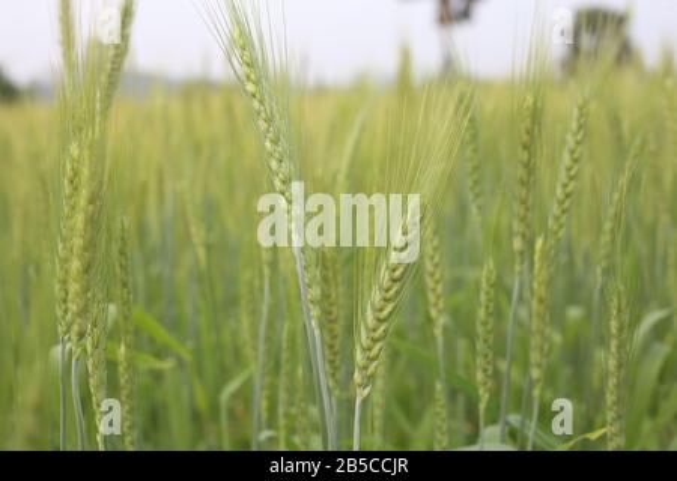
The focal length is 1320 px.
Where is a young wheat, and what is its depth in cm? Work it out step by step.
Position in the image: (127, 337)
Edge pixels: (124, 220), (130, 448)
Apparent span = sqrt((130 - 124)^2 + (448 - 220)^2) = 228 px
Actual span: about 11.9 cm
Distance from the camera = focal length * actual span / apparent span = 1320 * 11.9 / 228 = 68.9 cm
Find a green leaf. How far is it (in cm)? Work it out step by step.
Position in the image: (160, 334)
Edge pixels: (134, 313), (191, 359)
Apparent span = sqrt((191 - 134)^2 + (359 - 313)^2) = 73 px
Actual span: about 5.0 cm
Distance from the camera = focal length * actual span / apparent span = 1320 * 5.0 / 73 = 90.4 cm
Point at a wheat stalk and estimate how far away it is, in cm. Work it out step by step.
Position in the image: (521, 232)
Edge pixels: (503, 439), (530, 93)
Apparent span = sqrt((530 - 503)^2 + (439 - 93)^2) = 347 px
Actual span: about 18.2 cm
Distance from the camera = focal length * actual span / apparent span = 1320 * 18.2 / 347 = 69.2 cm
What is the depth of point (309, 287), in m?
0.595
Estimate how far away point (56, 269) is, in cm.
64.1
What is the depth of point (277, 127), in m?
0.601
